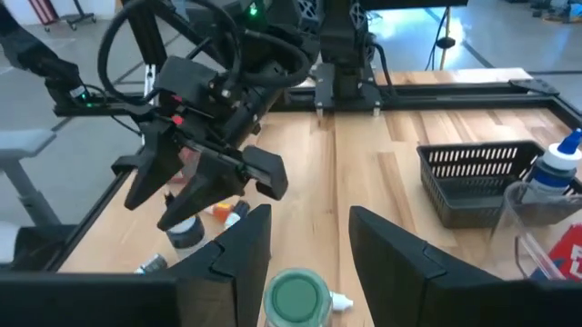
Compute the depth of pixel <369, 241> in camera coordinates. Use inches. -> roughly 3.3 inches
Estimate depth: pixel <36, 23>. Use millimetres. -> roughly 4696 millimetres
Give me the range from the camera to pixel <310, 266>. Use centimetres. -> roughly 33.0 centimetres
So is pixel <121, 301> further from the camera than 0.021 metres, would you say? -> yes
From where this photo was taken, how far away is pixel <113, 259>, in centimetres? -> roughly 35.7 centimetres
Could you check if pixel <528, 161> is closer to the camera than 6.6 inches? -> no
